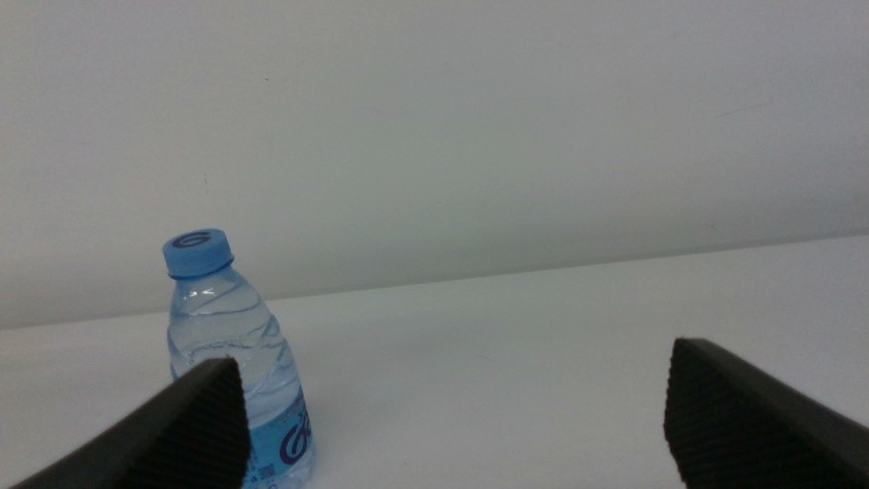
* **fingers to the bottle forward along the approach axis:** 18.9 cm
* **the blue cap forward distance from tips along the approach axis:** 20.1 cm
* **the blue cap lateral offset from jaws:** Left 13.1 cm
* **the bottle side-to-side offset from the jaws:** Left 11.8 cm
